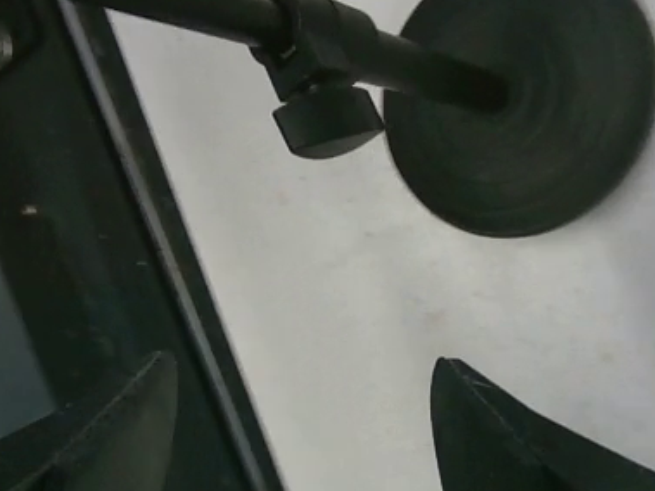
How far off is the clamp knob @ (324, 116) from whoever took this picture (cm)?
16.9
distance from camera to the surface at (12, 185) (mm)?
459
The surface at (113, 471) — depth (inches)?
4.0
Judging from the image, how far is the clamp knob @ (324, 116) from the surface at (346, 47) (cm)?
2.1
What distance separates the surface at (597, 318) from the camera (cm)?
29.4
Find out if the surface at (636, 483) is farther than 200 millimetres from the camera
no
